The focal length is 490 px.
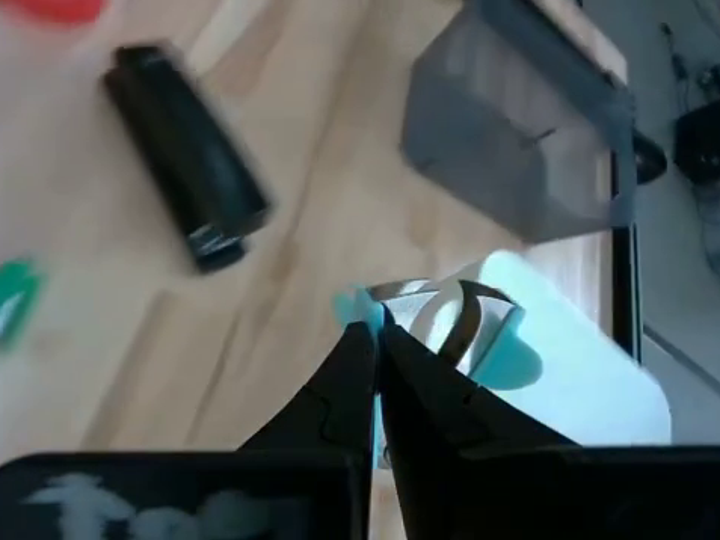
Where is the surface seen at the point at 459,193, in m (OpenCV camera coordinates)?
(0.080, -0.062, 0.402)

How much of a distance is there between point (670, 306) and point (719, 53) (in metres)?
3.027

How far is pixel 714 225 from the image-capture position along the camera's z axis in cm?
315.9

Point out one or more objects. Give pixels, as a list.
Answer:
- teal staple remover (440, 323)

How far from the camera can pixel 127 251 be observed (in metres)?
0.244

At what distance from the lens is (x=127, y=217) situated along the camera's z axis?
24.9 centimetres

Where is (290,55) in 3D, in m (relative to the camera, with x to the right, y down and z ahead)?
(-0.050, -0.153, 0.347)

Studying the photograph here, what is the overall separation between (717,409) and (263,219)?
2.987 metres

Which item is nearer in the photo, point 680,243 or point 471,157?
point 471,157

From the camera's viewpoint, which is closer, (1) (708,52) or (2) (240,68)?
(2) (240,68)

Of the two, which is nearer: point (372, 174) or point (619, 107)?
point (372, 174)

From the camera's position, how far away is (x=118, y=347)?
22.9 cm

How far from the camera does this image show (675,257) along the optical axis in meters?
2.728

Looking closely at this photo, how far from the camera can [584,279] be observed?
0.489 m

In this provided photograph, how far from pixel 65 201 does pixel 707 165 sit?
12.299ft

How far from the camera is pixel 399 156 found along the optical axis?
1.254 ft

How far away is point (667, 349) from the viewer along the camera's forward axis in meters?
2.390

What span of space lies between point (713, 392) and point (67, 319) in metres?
3.058
